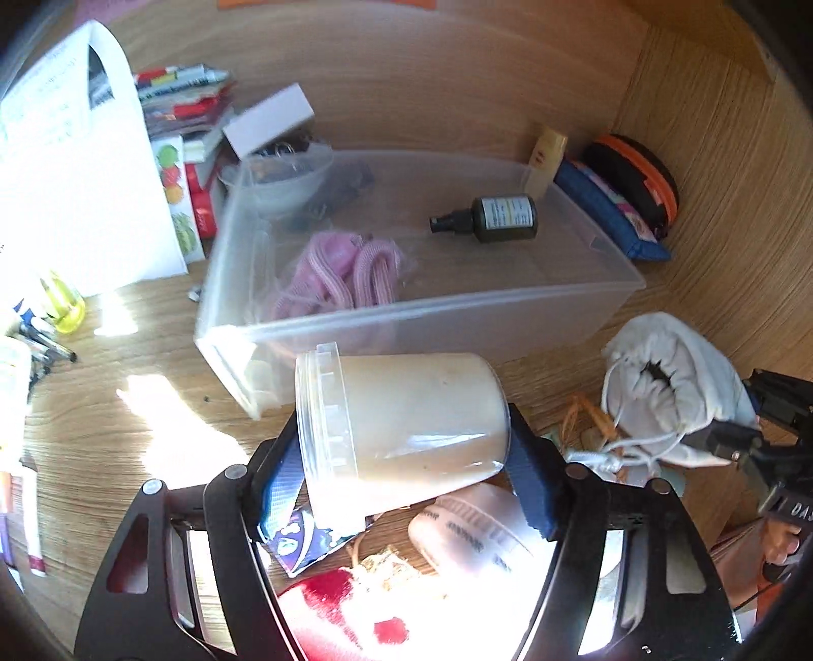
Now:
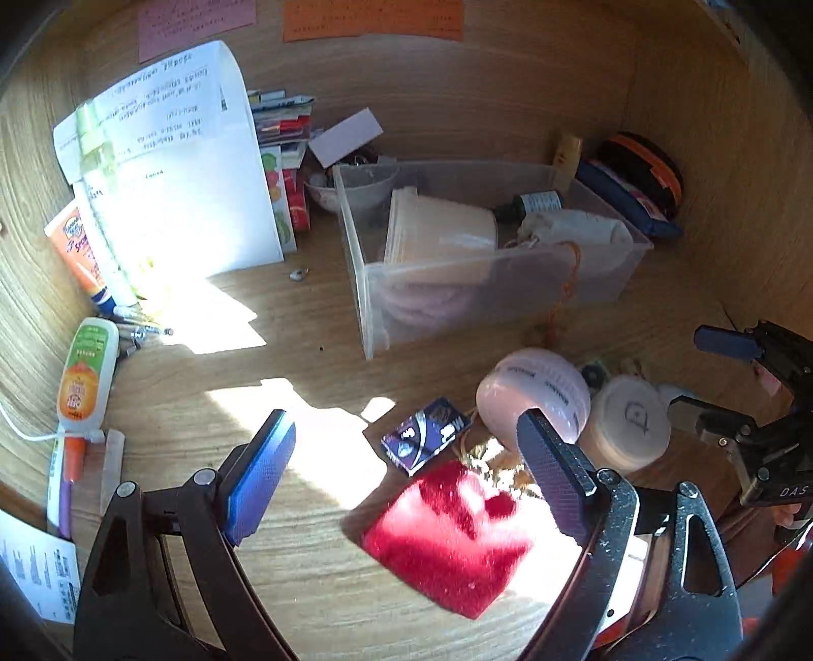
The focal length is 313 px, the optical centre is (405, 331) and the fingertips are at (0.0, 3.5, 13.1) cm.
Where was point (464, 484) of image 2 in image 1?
[350, 603]
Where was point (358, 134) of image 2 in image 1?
[282, 119]
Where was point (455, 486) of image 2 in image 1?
[339, 605]
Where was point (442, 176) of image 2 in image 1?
[387, 169]
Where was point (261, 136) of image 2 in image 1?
[163, 124]
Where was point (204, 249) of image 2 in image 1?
[101, 259]
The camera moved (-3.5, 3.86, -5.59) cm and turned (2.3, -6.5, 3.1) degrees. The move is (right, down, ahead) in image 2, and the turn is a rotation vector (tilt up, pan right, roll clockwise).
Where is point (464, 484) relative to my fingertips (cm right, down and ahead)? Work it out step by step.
In image 1: (350, 603)
Lens distortion: too large to triangulate
Depth ≈ 15.8 cm
Right of the camera ≈ 3.3 cm
Down from the camera ≈ 8.6 cm
From the fingertips = (right, down, depth) - fingertips = (3.3, 8.6, 15.8) - (0.0, 3.5, 13.1) = (3.3, 5.1, 2.7) cm
Between the fingers? no
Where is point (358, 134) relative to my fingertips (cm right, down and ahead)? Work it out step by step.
In image 1: (282, 119)
Lens distortion: too large to triangulate
Depth ≈ 25.3 cm
Right of the camera ≈ -4.5 cm
Down from the camera ≈ -18.7 cm
From the fingertips = (right, down, depth) - fingertips = (-4.5, -18.7, 25.3) - (0.0, 3.5, 13.1) = (-4.5, -22.2, 12.2) cm
Between the fingers? no
